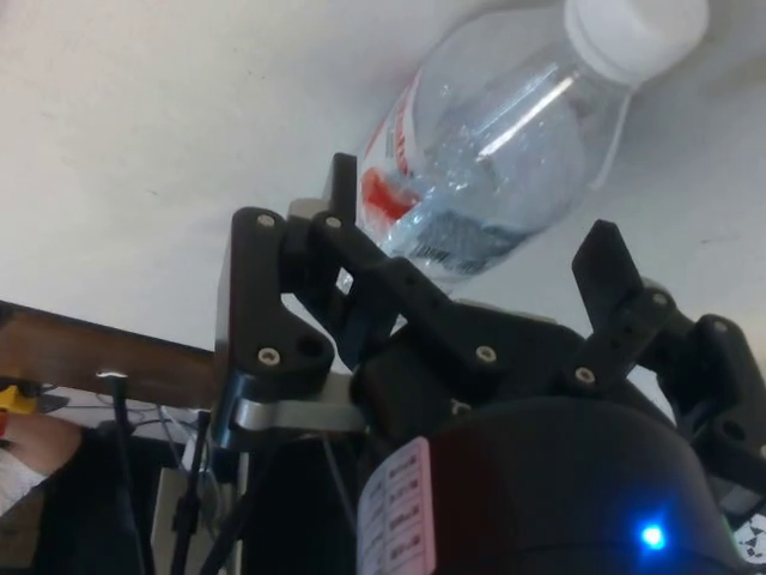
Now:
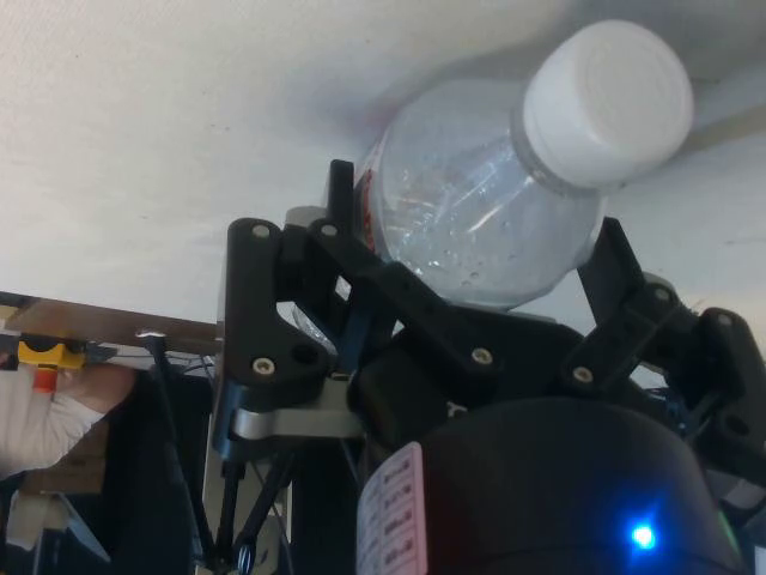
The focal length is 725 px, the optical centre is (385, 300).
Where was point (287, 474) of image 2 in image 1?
[244, 526]
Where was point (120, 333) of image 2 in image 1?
[80, 372]
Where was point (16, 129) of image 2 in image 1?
[54, 75]
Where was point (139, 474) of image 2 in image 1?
[73, 548]
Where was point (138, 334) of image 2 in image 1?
[98, 374]
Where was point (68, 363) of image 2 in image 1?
[19, 408]
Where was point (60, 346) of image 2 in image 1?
[13, 388]
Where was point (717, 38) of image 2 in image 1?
out of view
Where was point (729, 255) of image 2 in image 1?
[703, 257]
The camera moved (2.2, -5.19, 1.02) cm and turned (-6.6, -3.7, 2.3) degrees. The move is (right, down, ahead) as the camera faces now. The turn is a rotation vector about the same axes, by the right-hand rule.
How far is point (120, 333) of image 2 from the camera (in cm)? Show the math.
Match in image 1: (80, 372)
Lens distortion: small
With the camera's turn undone = (80, 372) rotated by (6.6, 3.7, -2.3) degrees = (137, 298)
Parallax in y = 298 - 333 = -35 px
Pixels from centre = 298 - 300 = -2 px
Depth = (focal length * move down - pixels from centre * move ahead) / parallax = (725 * (-5.19) - (-2) * 1.02) / (-35) = (-3762.75 - (-2.04)) / (-35) = -3760.71 / (-35) = 107.4 cm
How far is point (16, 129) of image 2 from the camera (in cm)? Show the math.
Match in image 1: (54, 75)
Lens distortion: small
With the camera's turn undone = (54, 75) rotated by (6.6, 3.7, -2.3) degrees = (86, 0)
Parallax in y = 0 - 129 = -129 px
Pixels from centre = 0 - 300 = -300 px
Depth = (focal length * move down - pixels from centre * move ahead) / parallax = (725 * (-5.19) - (-300) * 1.02) / (-129) = (-3762.75 - (-306)) / (-129) = -3456.75 / (-129) = 26.8 cm
